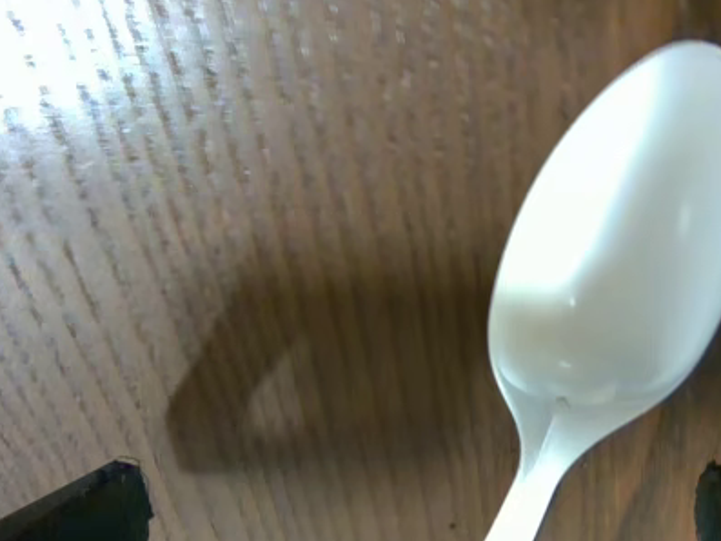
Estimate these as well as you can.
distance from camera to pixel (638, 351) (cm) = 9
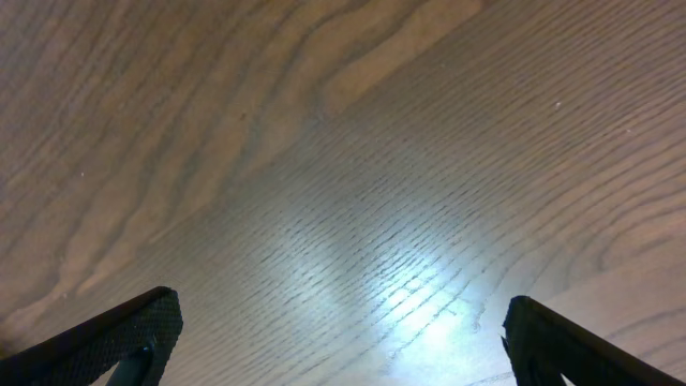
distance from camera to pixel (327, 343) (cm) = 25
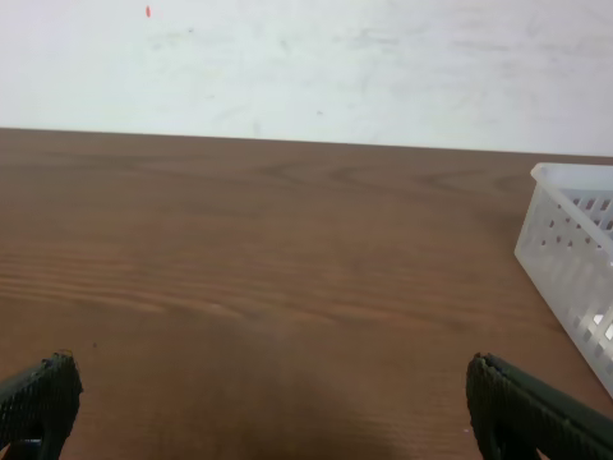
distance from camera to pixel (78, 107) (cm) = 57
